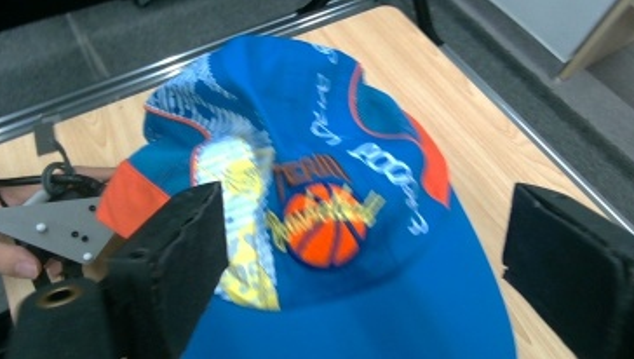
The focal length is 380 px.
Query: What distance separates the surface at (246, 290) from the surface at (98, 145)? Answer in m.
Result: My estimate is 0.389 metres.
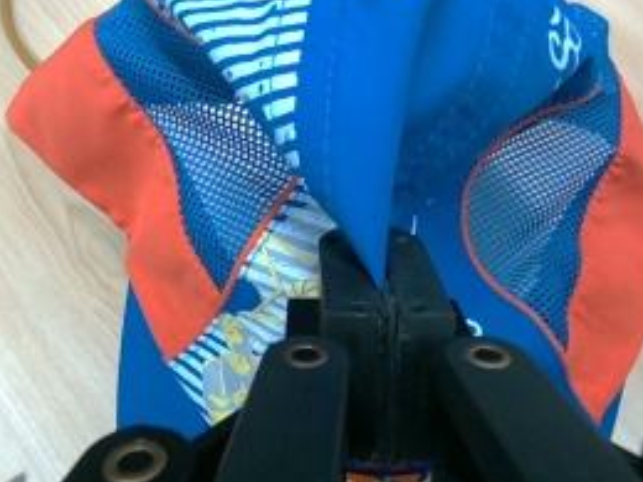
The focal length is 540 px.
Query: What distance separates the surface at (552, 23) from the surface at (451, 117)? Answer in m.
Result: My estimate is 0.030 metres.
